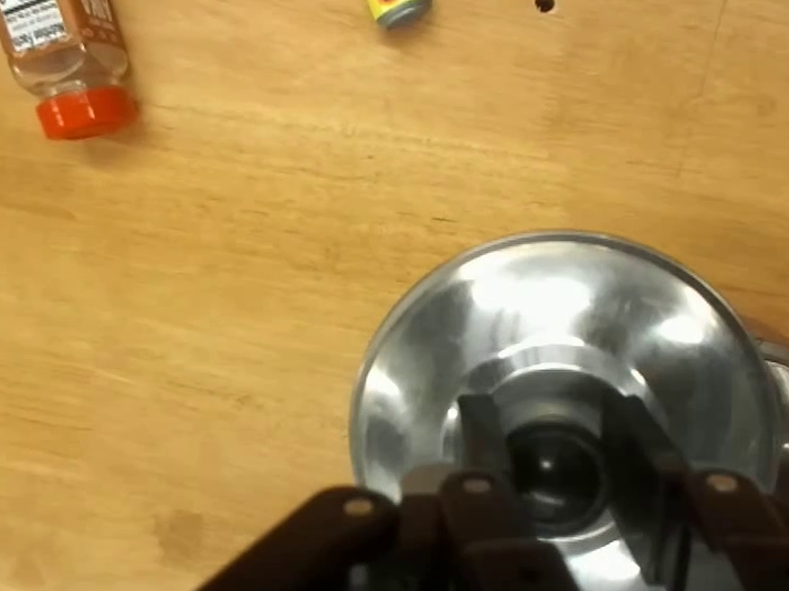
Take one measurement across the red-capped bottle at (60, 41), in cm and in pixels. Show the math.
Actual span ≈ 5.4 cm
Edge pixels: (6, 59), (119, 22)
Apparent span = √((119 - 6)² + (59 - 22)²) = 119 px
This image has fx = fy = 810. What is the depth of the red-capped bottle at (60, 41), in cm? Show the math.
Distance = focal length · actual span / apparent span = 810 · 5.4 / 119 = 36.8 cm
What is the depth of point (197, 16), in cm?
39.9
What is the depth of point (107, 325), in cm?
44.8
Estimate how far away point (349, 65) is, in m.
0.397
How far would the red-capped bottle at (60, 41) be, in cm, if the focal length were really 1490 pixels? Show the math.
Distance = focal length · actual span / apparent span = 1490 · 5.4 / 119 = 67.6 cm
